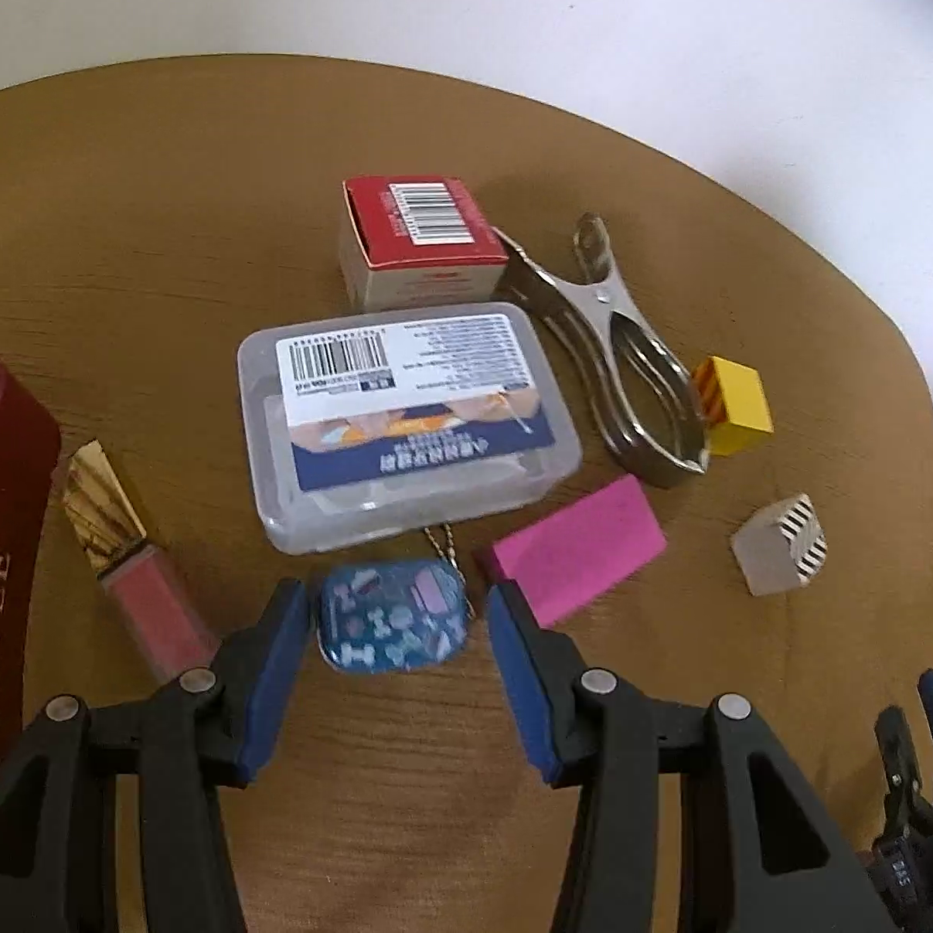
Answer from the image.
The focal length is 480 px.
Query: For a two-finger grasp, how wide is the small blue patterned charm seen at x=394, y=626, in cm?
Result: 3.8 centimeters
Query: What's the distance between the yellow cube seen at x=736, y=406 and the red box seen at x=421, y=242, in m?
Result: 0.134 meters
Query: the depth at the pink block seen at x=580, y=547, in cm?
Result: 14.2 centimeters
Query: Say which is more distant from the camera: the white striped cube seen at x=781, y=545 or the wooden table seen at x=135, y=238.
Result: the wooden table
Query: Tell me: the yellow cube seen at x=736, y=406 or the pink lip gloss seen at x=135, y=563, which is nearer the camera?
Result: the pink lip gloss
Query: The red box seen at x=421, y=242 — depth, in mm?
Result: 132 millimeters
